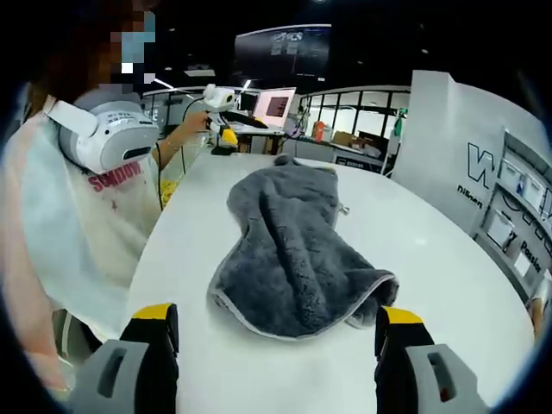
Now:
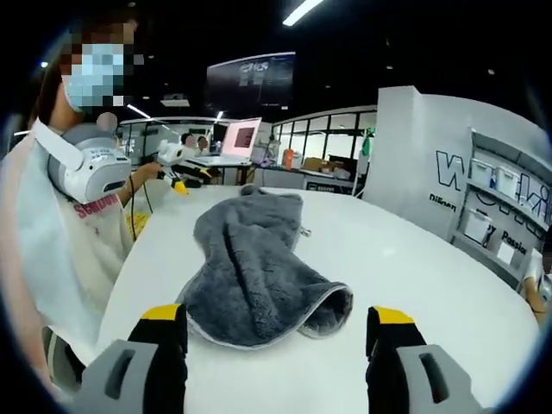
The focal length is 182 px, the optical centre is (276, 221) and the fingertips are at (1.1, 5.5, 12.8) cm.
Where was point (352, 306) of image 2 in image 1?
[396, 297]
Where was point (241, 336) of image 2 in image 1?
[286, 326]
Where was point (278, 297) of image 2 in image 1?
[324, 282]
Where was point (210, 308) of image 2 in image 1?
[251, 291]
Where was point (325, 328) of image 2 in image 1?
[368, 318]
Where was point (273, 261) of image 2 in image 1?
[318, 240]
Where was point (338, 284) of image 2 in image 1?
[387, 272]
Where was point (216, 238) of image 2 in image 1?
[254, 211]
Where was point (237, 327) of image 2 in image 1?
[282, 314]
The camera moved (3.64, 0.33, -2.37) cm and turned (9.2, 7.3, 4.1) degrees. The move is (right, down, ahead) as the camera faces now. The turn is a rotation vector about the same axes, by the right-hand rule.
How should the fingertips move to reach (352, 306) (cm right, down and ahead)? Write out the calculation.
In image 1: (396, 297)
Lens distortion: too large to triangulate
Depth by eye: about 20.2 cm
Right of the camera: about 9.8 cm
Down from the camera: about 11.0 cm
Offset = (right, down, depth) - fingertips = (9.8, 11.0, 20.2) - (1.1, 5.5, 12.8) = (8.7, 5.5, 7.4) cm
Between the fingers? no
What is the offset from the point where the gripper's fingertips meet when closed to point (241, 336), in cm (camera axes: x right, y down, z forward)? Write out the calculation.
In image 1: (286, 326)
Lens distortion: too large to triangulate
Depth by eye: about 16.3 cm
Right of the camera: about -3.7 cm
Down from the camera: about 12.3 cm
Offset = (right, down, depth) - fingertips = (-3.7, 12.3, 16.3) - (1.1, 5.5, 12.8) = (-4.8, 6.8, 3.5) cm
Between the fingers? no
